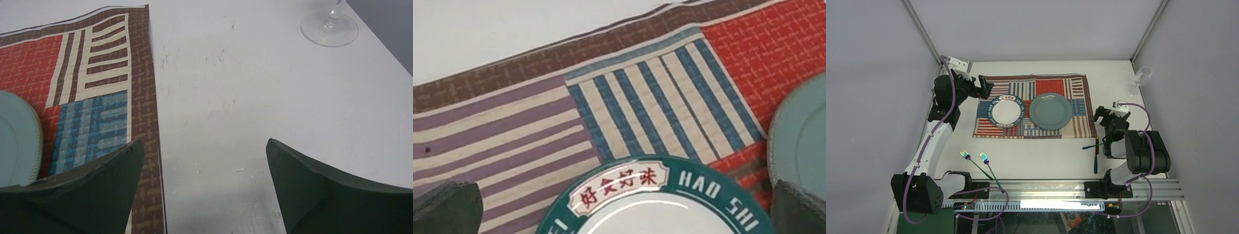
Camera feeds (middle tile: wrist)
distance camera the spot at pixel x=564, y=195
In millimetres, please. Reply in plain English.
From the viewpoint of this photo, the spot at pixel x=564, y=195 is 401 mm away.
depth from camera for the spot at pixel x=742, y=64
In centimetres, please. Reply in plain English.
Looking through the camera, the spot at pixel x=742, y=64 is about 51.2 cm away.
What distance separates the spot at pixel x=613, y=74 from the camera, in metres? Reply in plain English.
Along the camera's viewing axis, the spot at pixel x=613, y=74 is 0.493 m out.
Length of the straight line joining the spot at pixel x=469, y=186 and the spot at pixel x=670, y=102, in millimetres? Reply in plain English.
The straight-line distance between the spot at pixel x=469, y=186 and the spot at pixel x=670, y=102 is 350 mm.
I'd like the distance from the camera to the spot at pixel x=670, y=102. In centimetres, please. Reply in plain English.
From the lens, the spot at pixel x=670, y=102 is about 48.2 cm away.
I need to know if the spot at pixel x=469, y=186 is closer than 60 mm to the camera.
Nope
